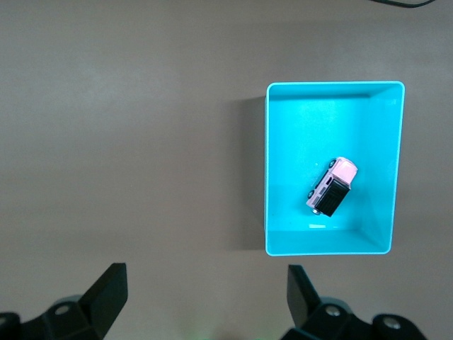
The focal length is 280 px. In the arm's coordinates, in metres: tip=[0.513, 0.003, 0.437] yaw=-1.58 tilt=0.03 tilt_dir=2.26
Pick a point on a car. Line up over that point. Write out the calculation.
Car: at (329, 193)
Spot straight below the gripper: (225, 173)
Offset right in the image: about 0.196 m
Offset up in the image: about -0.031 m
Image right, in the arm's axes = (cos(yaw), sin(yaw)) = (cos(-1.58), sin(-1.58)) = (-0.009, -1.000)
Image up, in the arm's axes = (-sin(yaw), cos(yaw)) = (1.000, -0.009)
Move = offset right * image right + offset up * image up = 0.196 * (-0.009, -1.000) + (-0.031) * (1.000, -0.009) = (-0.033, -0.196) m
Target = tip + move = (0.513, 0.003) + (-0.033, -0.196) = (0.480, -0.193) m
Distance to move = sqrt((-0.033)^2 + (-0.196)^2) = 0.199 m
Lined up before the move (within 0.02 m)? 0.199 >= 0.02, so no
